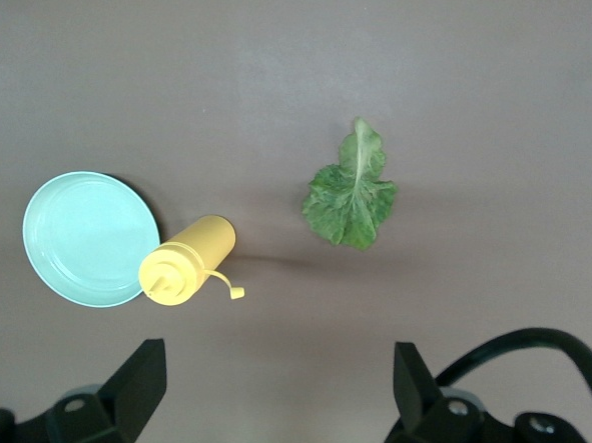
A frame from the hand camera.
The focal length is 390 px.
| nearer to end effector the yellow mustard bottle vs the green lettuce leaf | The yellow mustard bottle. |
